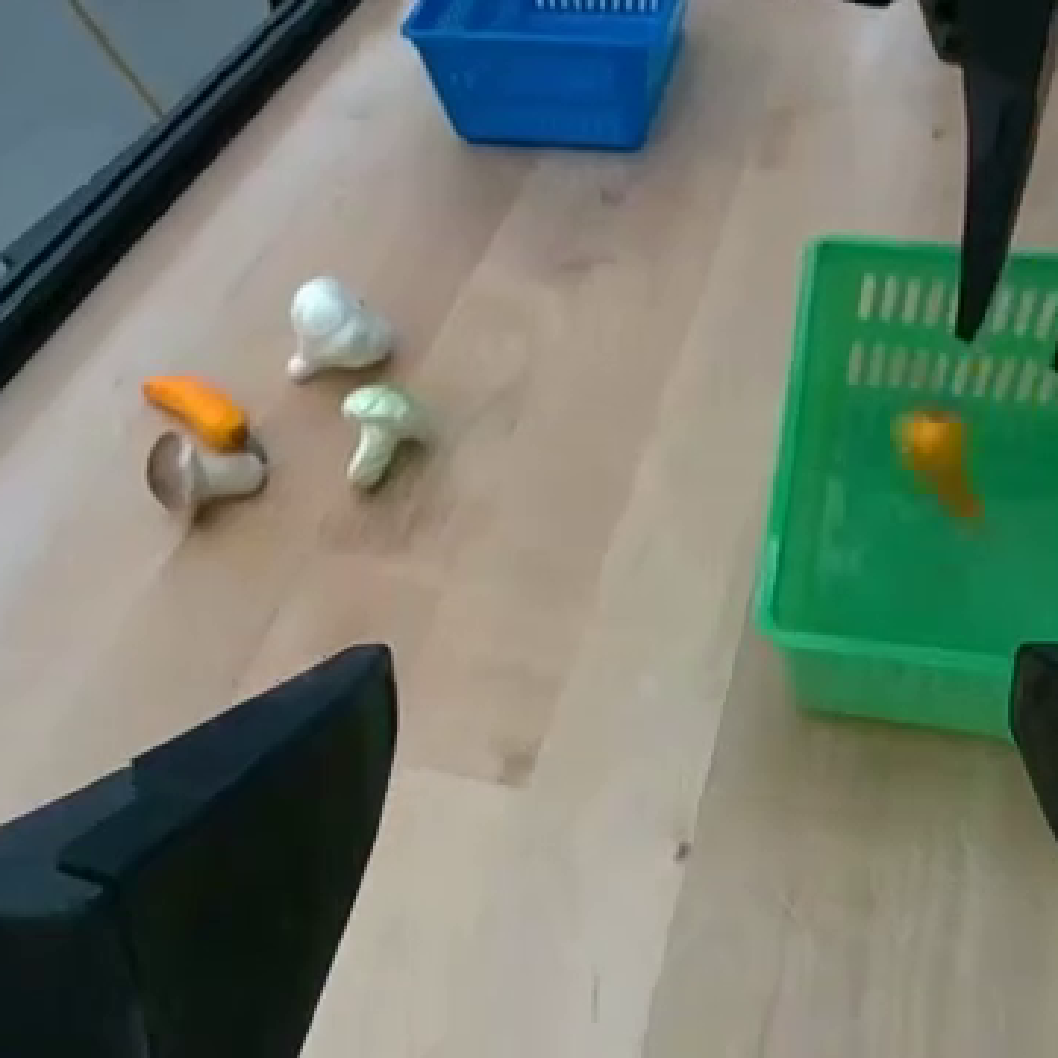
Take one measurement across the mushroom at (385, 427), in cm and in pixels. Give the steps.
True span ≈ 2.7 cm
Opposite edges: (381, 385), (389, 466)
Apparent span = √((389 - 381)² + (466 - 385)²) = 81 px
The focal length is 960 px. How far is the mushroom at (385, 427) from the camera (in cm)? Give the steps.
Depth = focal length × true span / apparent span = 960 × 2.7 / 81 = 32.0 cm
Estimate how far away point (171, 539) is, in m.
0.317
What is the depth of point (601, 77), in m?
0.407
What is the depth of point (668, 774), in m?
0.257
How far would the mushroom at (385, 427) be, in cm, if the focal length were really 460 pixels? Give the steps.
Depth = focal length × true span / apparent span = 460 × 2.7 / 81 = 15.3 cm
